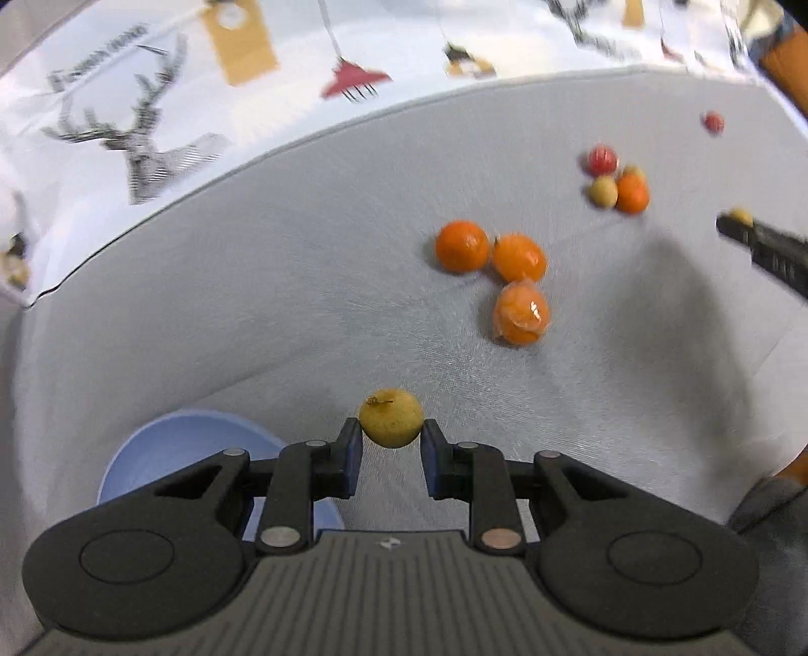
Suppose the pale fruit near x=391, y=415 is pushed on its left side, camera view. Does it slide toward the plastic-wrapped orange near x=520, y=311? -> yes
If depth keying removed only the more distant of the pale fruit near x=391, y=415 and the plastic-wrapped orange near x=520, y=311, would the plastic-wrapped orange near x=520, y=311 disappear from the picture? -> yes
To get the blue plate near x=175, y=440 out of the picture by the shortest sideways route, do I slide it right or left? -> left
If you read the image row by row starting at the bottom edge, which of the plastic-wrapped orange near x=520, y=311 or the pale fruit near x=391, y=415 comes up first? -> the pale fruit
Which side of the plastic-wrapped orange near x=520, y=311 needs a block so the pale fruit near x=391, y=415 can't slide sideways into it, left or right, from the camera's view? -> left
